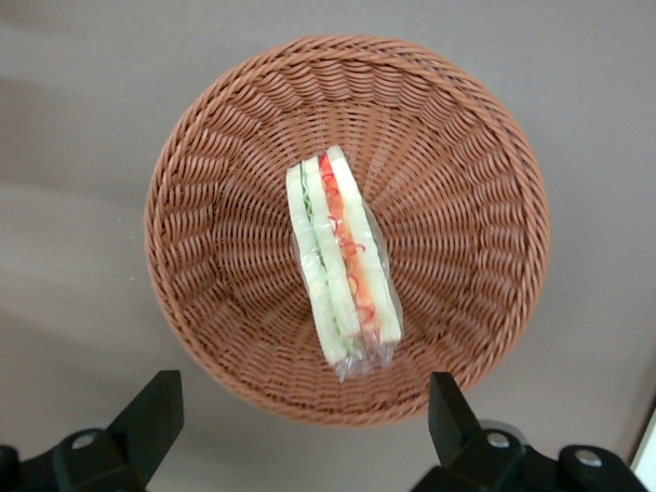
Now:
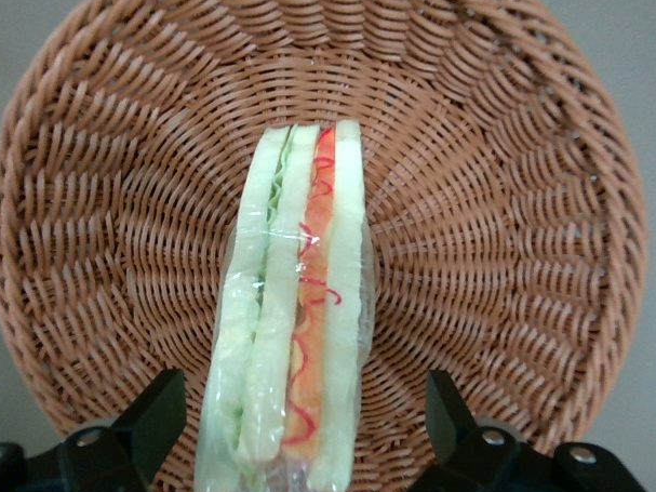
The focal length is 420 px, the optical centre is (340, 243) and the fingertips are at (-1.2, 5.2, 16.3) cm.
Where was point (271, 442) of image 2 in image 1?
[355, 325]
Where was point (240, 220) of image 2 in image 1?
[294, 226]
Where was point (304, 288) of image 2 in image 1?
[343, 249]
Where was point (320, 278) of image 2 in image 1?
[350, 241]
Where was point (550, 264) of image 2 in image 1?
[498, 228]
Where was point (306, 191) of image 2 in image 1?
[324, 197]
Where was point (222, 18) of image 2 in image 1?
[260, 100]
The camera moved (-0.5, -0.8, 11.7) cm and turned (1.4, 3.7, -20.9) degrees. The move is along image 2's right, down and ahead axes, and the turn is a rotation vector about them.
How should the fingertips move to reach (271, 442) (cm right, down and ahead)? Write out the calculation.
Same point in image 1: (355, 325)
Lens distortion: small
With the camera's turn undone = (355, 325) rotated by (-1.4, -3.7, 20.9) degrees = (296, 331)
Parallax in y = 331 − 442 = -111 px
Pixels from centre = 331 − 243 = 88 px
Depth = (focal length × move down − pixels from centre × move ahead) ÷ parallax = (420 × (-0.8) − 88 × 11.7) ÷ (-111) = (-336 − 1029.6) ÷ (-111) = -1365.6 ÷ (-111) = 12.3 cm
Right of the camera = (x − centre x) × depth ÷ focal length = (271 − 340) × 12.3 ÷ 420 = -2.0 cm
Down from the camera = (y − centre y) × depth ÷ focal length = (442 − 243) × 12.3 ÷ 420 = 5.8 cm
Offset = (right, down, depth) − fingertips = (-2.0, 5.8, 12.3) − (-1.2, 5.2, 16.3) = (-0.8, 0.6, -4.0) cm
Between the fingers? maybe
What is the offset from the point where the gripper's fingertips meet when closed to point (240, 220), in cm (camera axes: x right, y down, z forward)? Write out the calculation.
Same point in image 1: (294, 226)
Lens distortion: small
With the camera's turn undone = (294, 226) rotated by (-1.4, -3.7, 20.9) degrees = (274, 216)
Parallax in x = 274 − 240 = 34 px
Pixels from centre = 274 − 340 = -66 px
Depth = (focal length × move right − pixels from centre × move ahead) ÷ parallax = (420 × (-0.5) − (-66) × 11.7) ÷ 34 = (-210 − (-772.2)) ÷ 34 = 562.2 ÷ 34 = 16.5 cm
Right of the camera = (x − centre x) × depth ÷ focal length = (240 − 340) × 16.5 ÷ 420 = -3.9 cm
Down from the camera = (y − centre y) × depth ÷ focal length = (220 − 243) × 16.5 ÷ 420 = -0.9 cm
Offset = (right, down, depth) − fingertips = (-3.9, -0.9, 16.5) − (-1.2, 5.2, 16.3) = (-2.7, -6.1, 0.2) cm
Between the fingers? no
